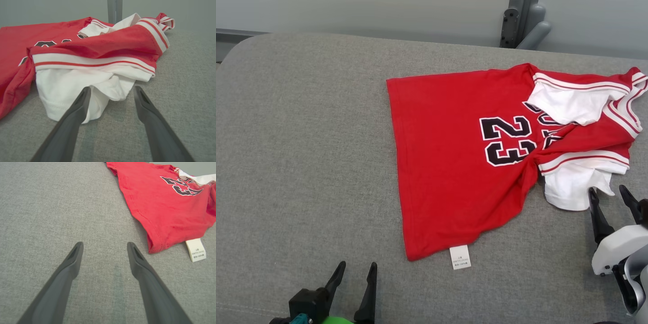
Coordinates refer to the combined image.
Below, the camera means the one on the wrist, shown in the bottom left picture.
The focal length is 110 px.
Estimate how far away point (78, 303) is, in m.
0.110
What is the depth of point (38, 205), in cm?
15.8
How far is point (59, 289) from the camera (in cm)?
6.6
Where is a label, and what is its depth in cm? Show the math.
Position in the image: (196, 250)
Opposite edges: (193, 239), (199, 260)
Size in pixels = √((199 - 193)² + (260 - 239)²) = 22 px
True size ≈ 3.1 cm
Depth = focal length × true size / size in pixels = 110 × 3.1 / 22 = 15.5 cm
